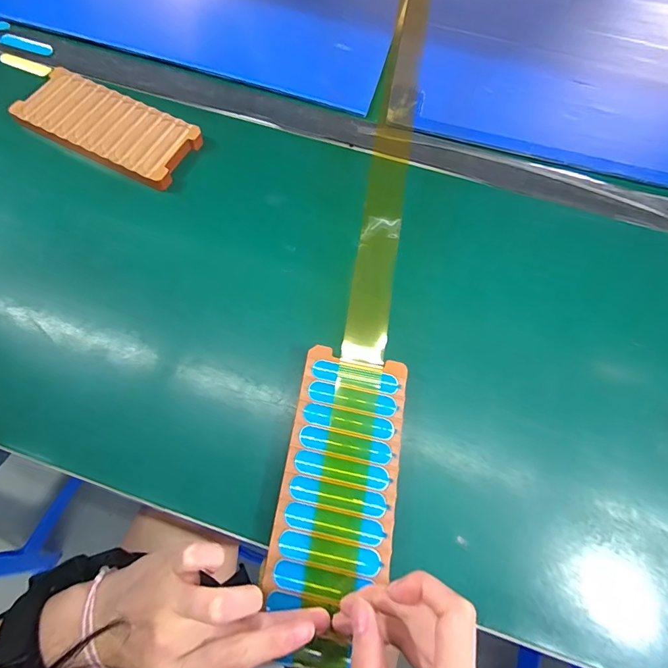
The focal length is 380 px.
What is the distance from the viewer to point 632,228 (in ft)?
1.277

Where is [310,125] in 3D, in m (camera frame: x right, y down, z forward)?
(-0.026, -0.215, 0.368)

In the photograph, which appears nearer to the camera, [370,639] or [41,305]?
[370,639]

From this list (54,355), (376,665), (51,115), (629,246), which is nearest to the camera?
(376,665)

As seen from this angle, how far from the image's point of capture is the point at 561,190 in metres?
0.395

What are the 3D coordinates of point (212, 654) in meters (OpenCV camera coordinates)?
(-0.064, 0.160, 0.205)

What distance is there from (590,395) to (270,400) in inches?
9.60

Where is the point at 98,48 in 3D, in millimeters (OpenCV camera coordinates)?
(-271, -328, 374)

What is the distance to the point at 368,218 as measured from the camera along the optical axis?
12.08 inches

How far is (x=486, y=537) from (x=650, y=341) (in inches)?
8.46

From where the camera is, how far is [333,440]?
10.57 inches

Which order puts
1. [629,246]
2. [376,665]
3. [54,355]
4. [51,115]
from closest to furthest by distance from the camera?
1. [376,665]
2. [54,355]
3. [51,115]
4. [629,246]

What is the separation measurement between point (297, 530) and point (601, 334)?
0.944 feet

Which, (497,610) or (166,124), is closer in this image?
(497,610)

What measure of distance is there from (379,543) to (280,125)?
0.369 m

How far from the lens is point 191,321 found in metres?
0.300

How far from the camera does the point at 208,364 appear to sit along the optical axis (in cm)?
28.8

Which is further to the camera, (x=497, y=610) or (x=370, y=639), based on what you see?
(x=497, y=610)

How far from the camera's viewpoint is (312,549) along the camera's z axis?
0.249m

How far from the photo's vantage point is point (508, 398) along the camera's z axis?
0.313 m

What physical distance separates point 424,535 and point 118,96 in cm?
45.9

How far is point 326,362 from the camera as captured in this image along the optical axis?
0.932 ft

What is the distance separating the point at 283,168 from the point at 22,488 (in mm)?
1001
